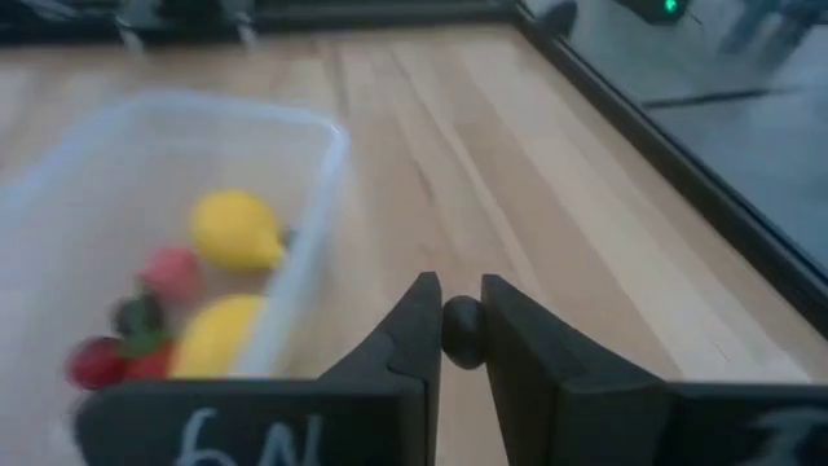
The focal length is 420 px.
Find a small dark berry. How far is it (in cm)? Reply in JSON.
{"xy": [462, 329], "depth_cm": 10.4}
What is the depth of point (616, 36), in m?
2.578
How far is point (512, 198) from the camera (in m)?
0.316
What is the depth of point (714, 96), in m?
2.160
